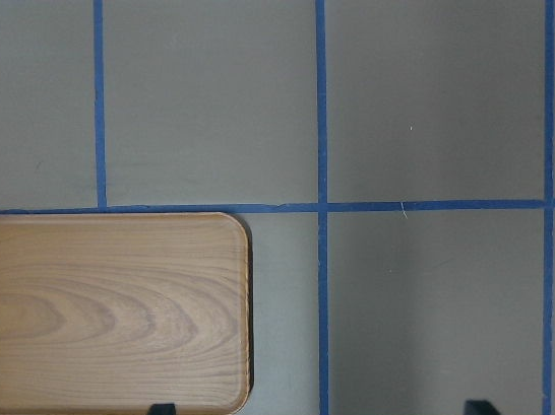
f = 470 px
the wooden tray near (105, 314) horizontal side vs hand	Left
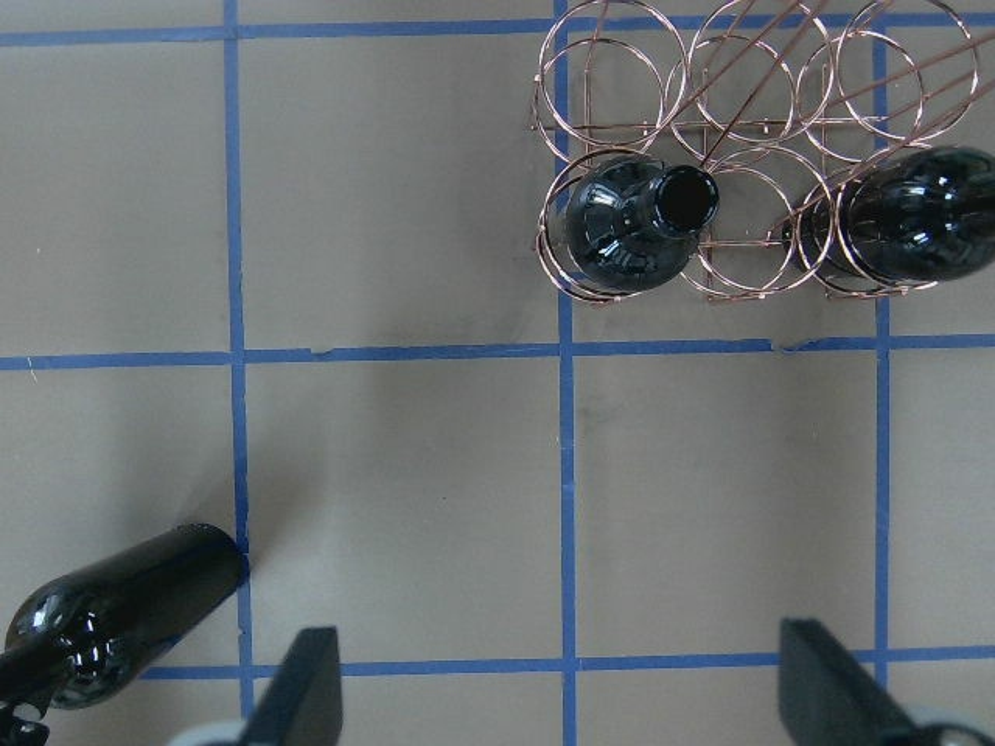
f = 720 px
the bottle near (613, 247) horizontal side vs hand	Right
